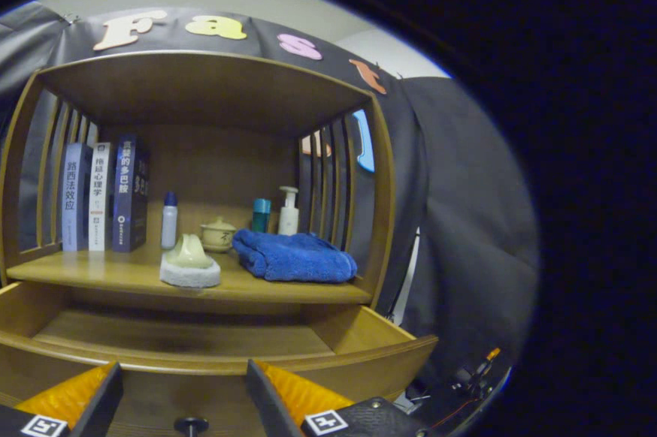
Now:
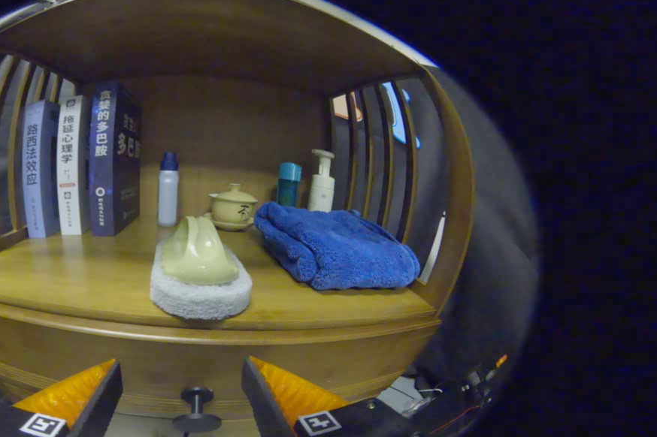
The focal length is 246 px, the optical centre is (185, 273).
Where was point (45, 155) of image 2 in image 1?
[81, 187]
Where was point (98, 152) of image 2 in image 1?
[121, 189]
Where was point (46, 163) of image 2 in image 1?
[81, 193]
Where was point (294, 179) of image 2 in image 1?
[265, 212]
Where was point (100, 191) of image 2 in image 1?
[121, 218]
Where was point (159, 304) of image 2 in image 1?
[164, 279]
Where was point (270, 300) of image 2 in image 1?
[236, 284]
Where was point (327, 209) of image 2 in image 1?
[291, 233]
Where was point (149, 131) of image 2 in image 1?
[156, 174]
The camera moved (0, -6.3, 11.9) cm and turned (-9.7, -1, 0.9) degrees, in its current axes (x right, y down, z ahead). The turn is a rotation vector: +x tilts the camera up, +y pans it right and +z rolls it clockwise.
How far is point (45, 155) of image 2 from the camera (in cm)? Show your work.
In image 1: (81, 187)
Lens distortion: too large to triangulate
Depth by eye: about 27.3 cm
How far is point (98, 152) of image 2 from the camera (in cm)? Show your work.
In image 1: (121, 189)
Lens distortion: too large to triangulate
Depth by eye: about 27.9 cm
